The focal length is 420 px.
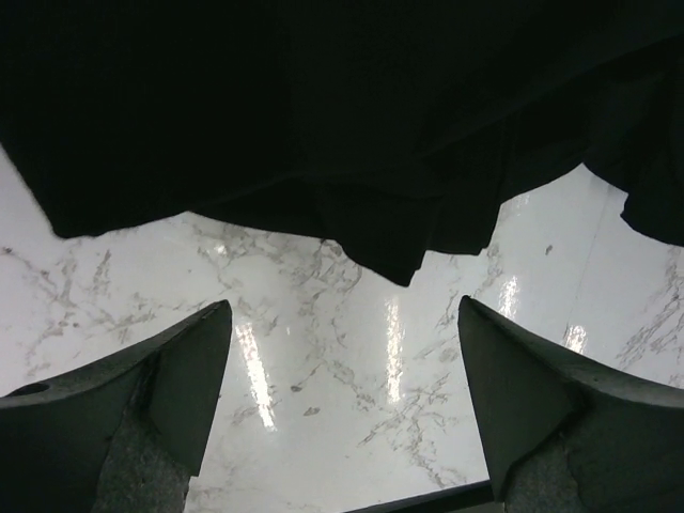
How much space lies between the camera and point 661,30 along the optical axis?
0.112 meters

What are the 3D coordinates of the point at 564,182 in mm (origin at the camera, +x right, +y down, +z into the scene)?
(106, -37, 203)

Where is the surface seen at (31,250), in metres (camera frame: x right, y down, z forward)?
(-0.132, -0.003, 0.173)

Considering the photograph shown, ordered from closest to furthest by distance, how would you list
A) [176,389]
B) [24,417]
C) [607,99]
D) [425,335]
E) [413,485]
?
[24,417], [176,389], [607,99], [425,335], [413,485]

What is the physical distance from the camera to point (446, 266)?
21.9 cm

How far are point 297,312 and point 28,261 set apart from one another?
0.394 feet

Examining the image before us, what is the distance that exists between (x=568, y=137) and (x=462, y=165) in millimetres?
39

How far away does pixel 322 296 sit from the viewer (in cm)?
21.5

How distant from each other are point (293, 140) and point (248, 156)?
1.2cm

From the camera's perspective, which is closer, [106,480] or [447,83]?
[106,480]

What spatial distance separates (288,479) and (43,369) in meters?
0.178

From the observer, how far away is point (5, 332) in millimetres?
192

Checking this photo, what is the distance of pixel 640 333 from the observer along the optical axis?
11.14 inches

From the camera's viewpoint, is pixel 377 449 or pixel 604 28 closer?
pixel 604 28

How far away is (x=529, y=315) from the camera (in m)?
0.252

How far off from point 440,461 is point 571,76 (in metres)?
0.299

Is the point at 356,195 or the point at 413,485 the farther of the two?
the point at 413,485

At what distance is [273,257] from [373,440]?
0.558 feet

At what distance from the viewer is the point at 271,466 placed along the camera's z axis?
28.9 centimetres

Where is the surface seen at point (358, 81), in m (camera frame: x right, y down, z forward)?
(0.003, -0.047, 0.111)

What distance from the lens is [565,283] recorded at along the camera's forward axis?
0.796 ft

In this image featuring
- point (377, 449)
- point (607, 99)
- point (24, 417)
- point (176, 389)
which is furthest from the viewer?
point (377, 449)

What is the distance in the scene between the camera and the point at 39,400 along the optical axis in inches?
2.46
